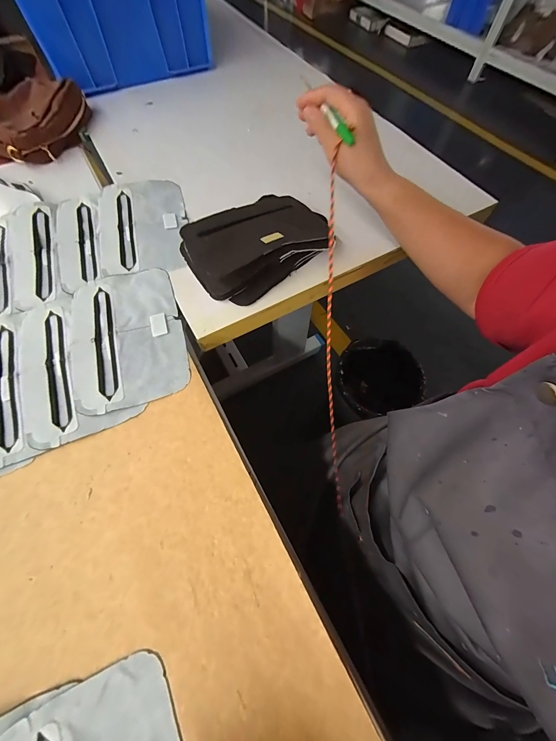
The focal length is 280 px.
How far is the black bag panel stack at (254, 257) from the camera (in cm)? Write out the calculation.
Edges: (192, 272), (327, 222)
Actual size ≈ 20.7 cm
Size in pixels = √((327 − 192)² + (272 − 222)²) = 144 px
Depth = focal length × actual size / size in pixels = 280 × 20.7 / 144 = 40.2 cm
